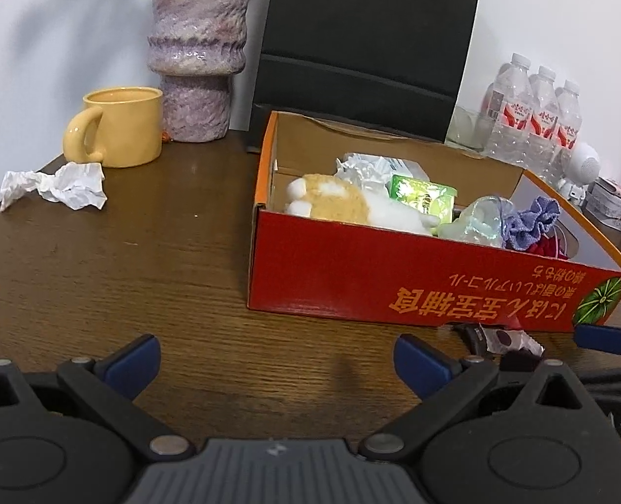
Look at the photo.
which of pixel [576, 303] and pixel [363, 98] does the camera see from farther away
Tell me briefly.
Pixel [363, 98] is deeper.
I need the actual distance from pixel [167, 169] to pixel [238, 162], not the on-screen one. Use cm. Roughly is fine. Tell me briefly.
They're about 9 cm apart.
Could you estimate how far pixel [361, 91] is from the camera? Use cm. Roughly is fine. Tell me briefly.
Around 42 cm.
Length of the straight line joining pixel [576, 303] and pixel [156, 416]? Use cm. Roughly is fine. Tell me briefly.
Just about 30 cm.
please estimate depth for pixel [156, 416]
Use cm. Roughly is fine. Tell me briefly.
Depth: 15 cm.
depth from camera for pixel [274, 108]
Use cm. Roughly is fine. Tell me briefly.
Estimated at 43 cm.
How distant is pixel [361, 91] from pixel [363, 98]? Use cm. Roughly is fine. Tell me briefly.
1 cm
